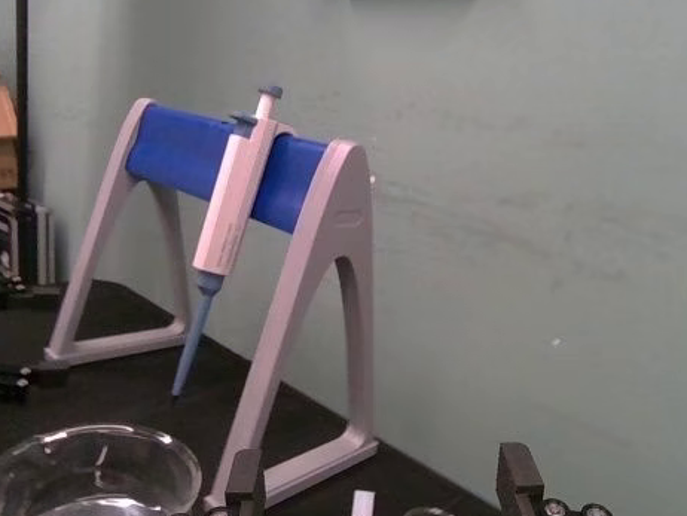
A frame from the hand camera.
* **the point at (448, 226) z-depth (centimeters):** 78.4
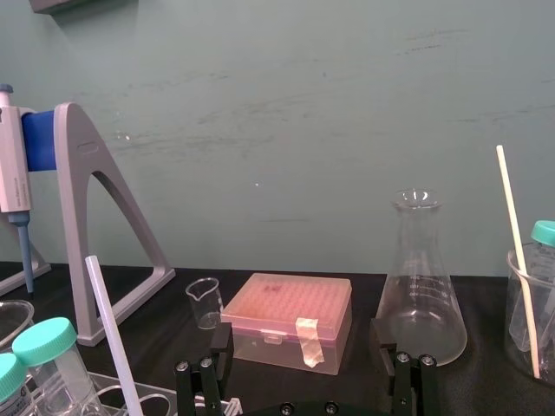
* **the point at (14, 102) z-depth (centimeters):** 89.4
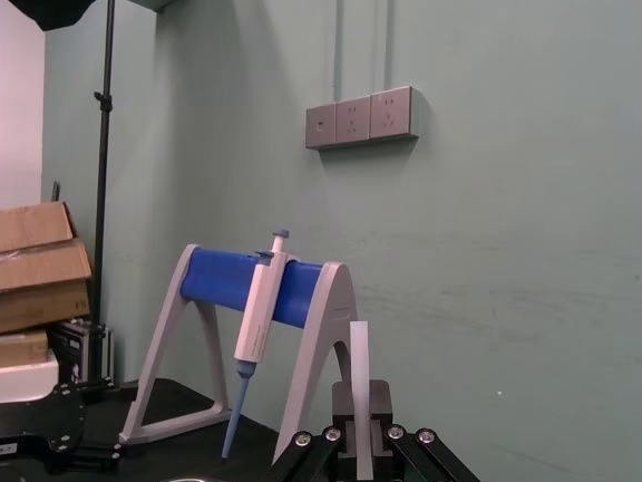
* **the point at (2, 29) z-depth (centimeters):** 224.9
